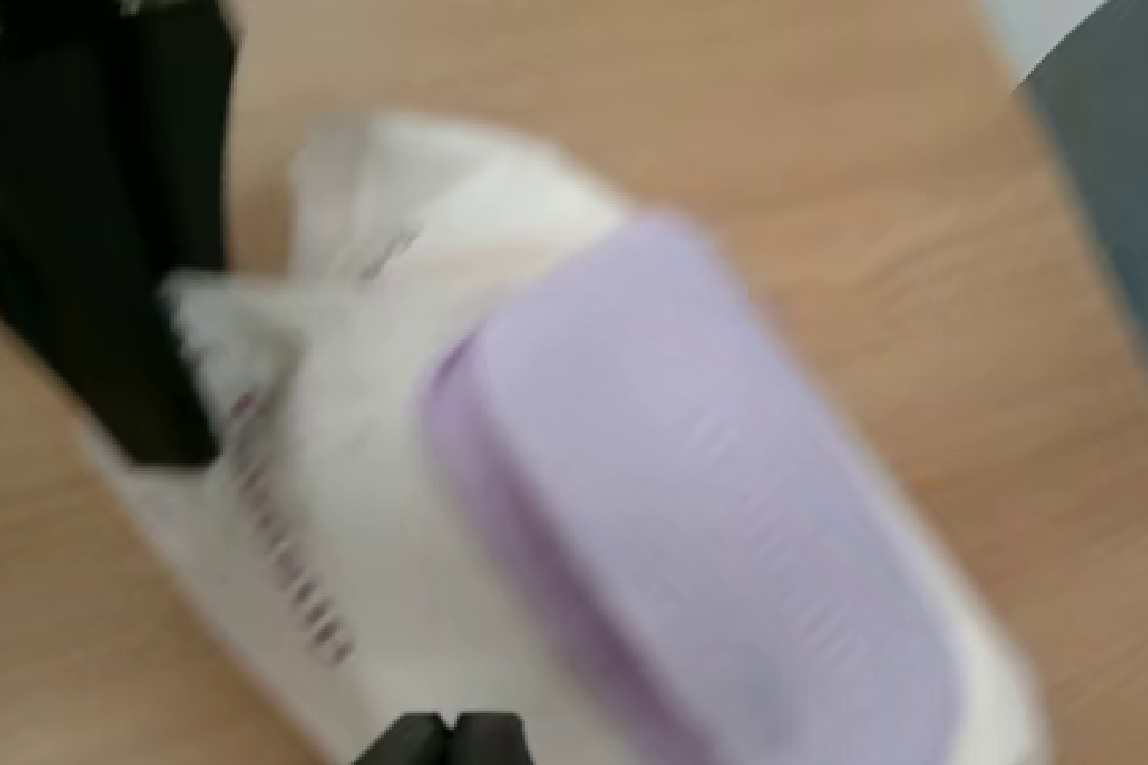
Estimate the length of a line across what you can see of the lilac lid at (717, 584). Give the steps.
Real size ≈ 6.5 cm
Edges: (585, 678), (867, 479)
Apparent size = √((867 - 585)² + (678 - 479)²) = 345 px
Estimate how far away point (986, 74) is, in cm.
34.0
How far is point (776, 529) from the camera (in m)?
0.187
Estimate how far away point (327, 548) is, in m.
0.179
